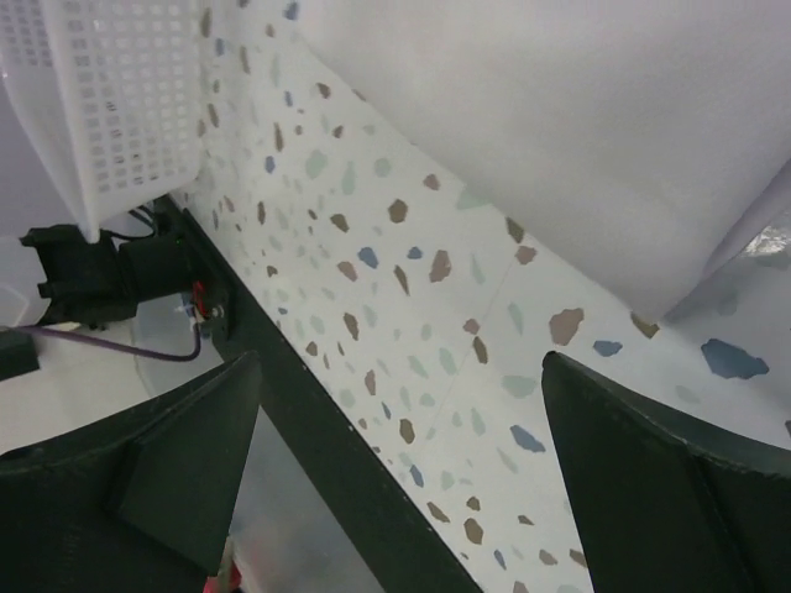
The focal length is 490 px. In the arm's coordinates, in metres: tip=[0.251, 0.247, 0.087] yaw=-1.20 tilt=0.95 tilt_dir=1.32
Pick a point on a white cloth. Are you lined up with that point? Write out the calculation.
White cloth: at (622, 126)
Going straight down, the gripper lands at: (554, 297)
Gap right in the picture ≈ 0.020 m
Gap up in the picture ≈ 0.067 m
Picture right, in the arm's axes = (cos(yaw), sin(yaw)) = (cos(-1.20), sin(-1.20)) = (0.362, -0.932)
Picture up, in the arm's axes = (-sin(yaw), cos(yaw)) = (0.932, 0.362)
Move = gap right × picture right + gap up × picture up = 0.020 × (0.362, -0.932) + 0.067 × (0.932, 0.362) = (0.070, 0.006) m
New position = tip + move = (0.251, 0.247) + (0.070, 0.006) = (0.321, 0.253) m
Length of the move = √(0.070² + 0.006²) = 0.070 m
Lined up (within 0.02 m)? 0.070 ≥ 0.02, so no
